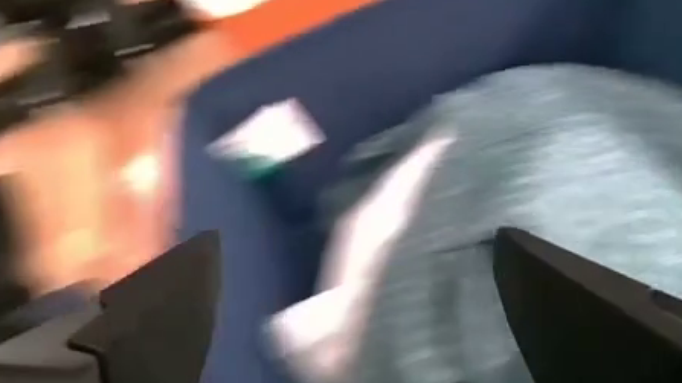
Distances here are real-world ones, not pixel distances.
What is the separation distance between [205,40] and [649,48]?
40.5 centimetres

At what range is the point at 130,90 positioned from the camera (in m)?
0.500

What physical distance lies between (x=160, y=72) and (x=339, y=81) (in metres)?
0.292

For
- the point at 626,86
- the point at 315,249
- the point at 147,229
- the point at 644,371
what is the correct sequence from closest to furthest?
the point at 644,371
the point at 626,86
the point at 315,249
the point at 147,229

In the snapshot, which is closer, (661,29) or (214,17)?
(661,29)

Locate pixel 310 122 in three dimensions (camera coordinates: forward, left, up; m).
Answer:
(0.301, 0.019, 0.042)

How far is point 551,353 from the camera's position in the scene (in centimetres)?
8.8

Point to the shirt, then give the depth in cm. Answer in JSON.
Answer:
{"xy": [586, 177], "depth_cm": 19.4}

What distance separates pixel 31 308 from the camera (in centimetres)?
34.0

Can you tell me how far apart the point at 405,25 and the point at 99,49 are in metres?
0.372

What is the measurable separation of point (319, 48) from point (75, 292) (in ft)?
0.822

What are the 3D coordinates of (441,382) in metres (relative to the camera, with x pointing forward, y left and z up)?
(0.187, -0.037, -0.070)

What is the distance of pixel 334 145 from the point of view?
317 millimetres

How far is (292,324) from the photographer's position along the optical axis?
0.774 ft

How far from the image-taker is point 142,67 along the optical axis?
0.516 metres

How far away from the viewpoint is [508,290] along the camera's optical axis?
4.00 inches

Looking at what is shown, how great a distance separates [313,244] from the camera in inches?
12.95

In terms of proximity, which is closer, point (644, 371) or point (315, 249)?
point (644, 371)
